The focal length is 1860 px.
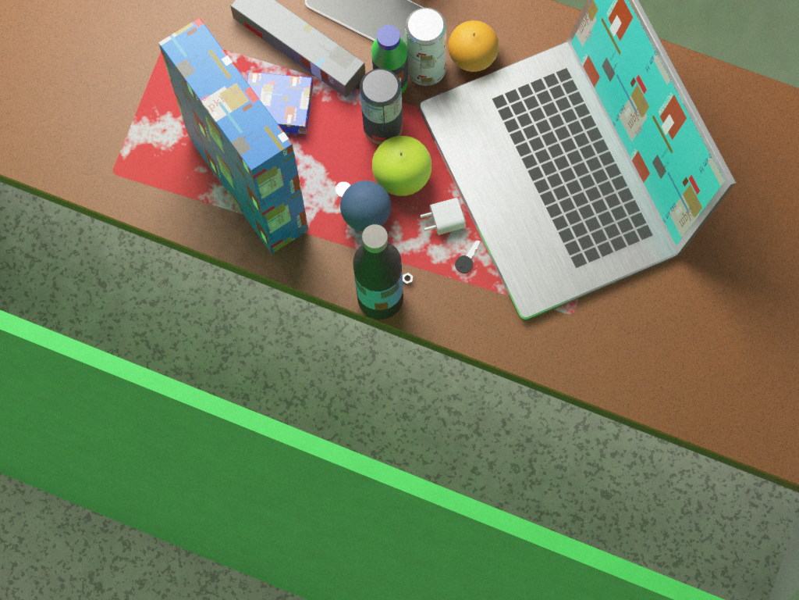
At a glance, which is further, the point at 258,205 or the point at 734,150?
the point at 734,150

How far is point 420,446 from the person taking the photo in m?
3.240

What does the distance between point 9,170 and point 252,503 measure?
55.0cm

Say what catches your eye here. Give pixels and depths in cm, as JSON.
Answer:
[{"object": "box", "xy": [236, 134], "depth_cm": 218.4}, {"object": "plug", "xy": [445, 216], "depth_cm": 243.2}]

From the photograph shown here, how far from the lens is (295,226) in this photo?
2.413m

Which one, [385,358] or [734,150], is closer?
[734,150]

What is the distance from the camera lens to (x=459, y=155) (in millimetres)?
2469

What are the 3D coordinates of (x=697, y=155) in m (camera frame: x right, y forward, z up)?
(0.366, 2.287, 0.177)

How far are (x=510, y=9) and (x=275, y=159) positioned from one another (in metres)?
0.523

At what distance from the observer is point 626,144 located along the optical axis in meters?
2.453

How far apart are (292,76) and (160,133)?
7.61 inches

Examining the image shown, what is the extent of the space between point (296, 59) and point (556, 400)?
38.89 inches

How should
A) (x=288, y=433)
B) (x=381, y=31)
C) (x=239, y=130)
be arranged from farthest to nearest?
1. (x=381, y=31)
2. (x=239, y=130)
3. (x=288, y=433)

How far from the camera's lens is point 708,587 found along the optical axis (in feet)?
10.349

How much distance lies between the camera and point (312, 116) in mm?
2504

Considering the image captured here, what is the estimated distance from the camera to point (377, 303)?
2.349 m

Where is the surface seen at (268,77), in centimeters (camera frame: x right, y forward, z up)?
(-17.5, 249.5, 29.8)

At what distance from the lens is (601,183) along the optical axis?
8.044ft
